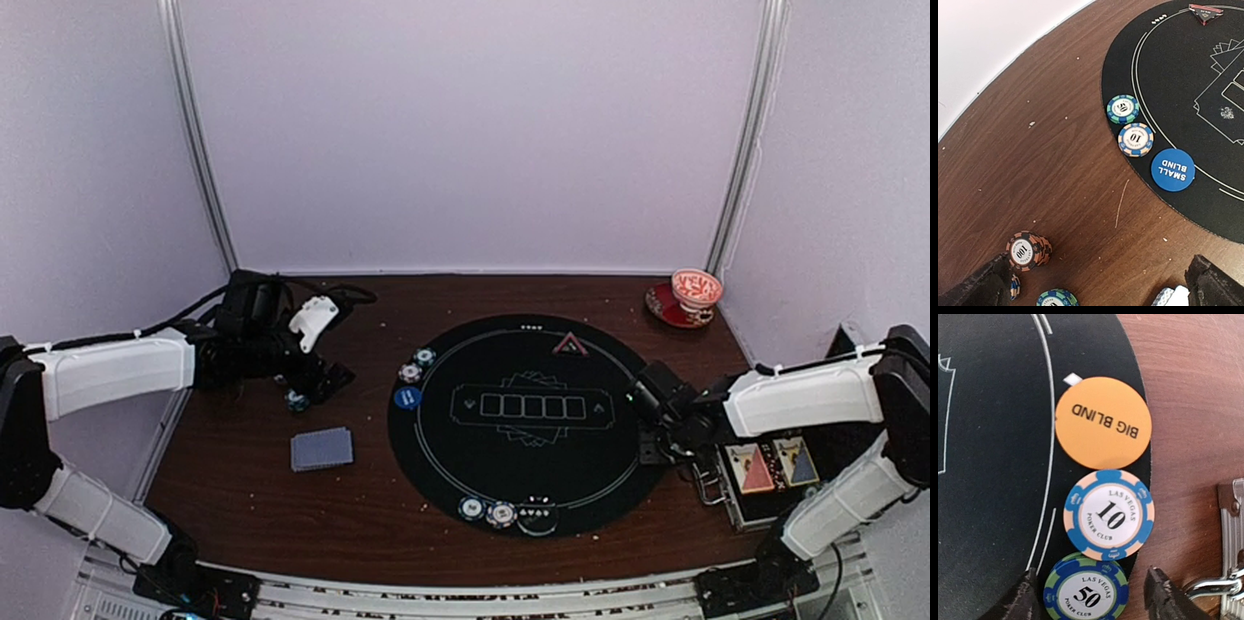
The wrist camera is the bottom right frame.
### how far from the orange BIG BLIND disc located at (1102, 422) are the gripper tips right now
3 in

